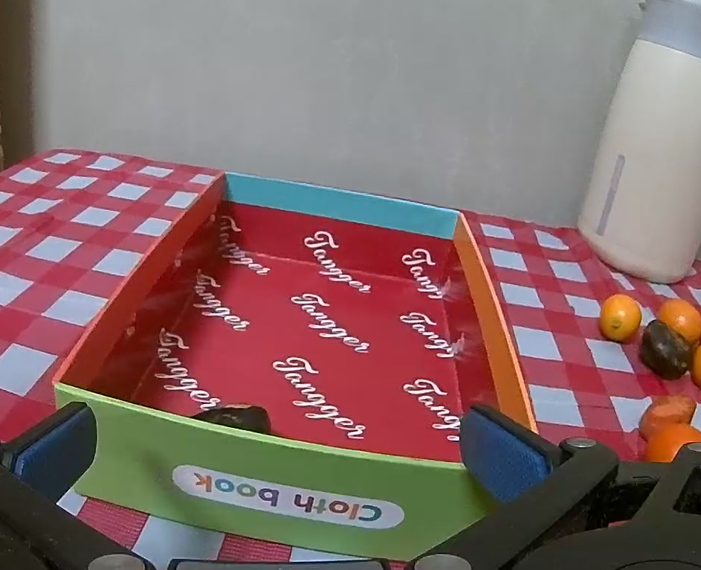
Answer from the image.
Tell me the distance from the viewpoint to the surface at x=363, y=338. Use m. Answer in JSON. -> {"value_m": 0.318}
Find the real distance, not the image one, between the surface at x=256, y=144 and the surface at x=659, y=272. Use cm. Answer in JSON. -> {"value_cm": 43.3}
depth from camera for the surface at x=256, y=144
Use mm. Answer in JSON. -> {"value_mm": 587}
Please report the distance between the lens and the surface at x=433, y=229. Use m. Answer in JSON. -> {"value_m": 0.373}
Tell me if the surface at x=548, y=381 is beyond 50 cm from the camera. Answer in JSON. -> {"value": false}
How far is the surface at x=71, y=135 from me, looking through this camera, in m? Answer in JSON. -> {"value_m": 0.593}
